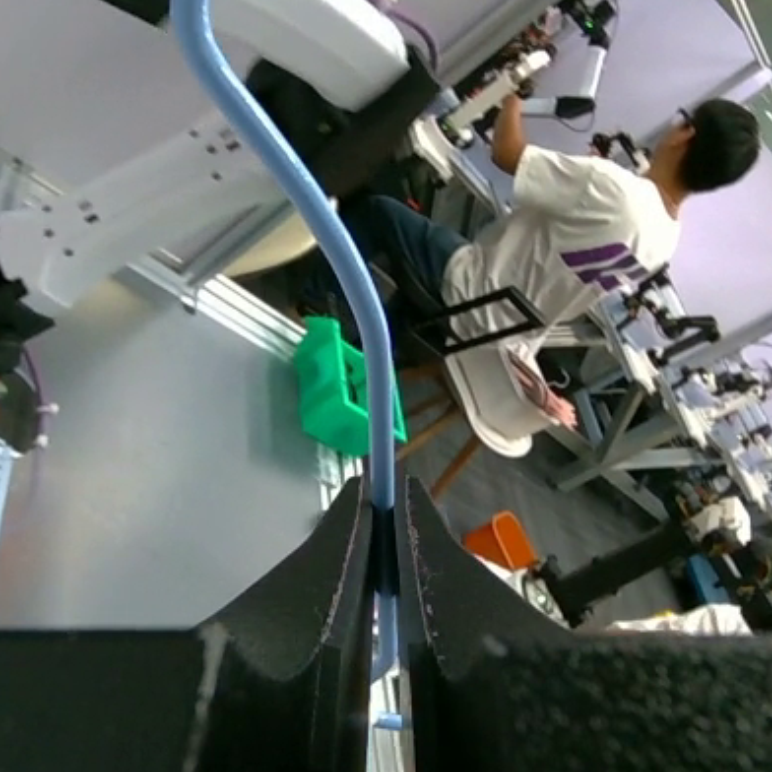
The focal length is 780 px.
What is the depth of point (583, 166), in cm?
183.3
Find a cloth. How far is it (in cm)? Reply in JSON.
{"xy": [591, 227], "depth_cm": 188.3}
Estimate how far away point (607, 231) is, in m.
1.88
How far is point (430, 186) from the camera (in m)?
2.60
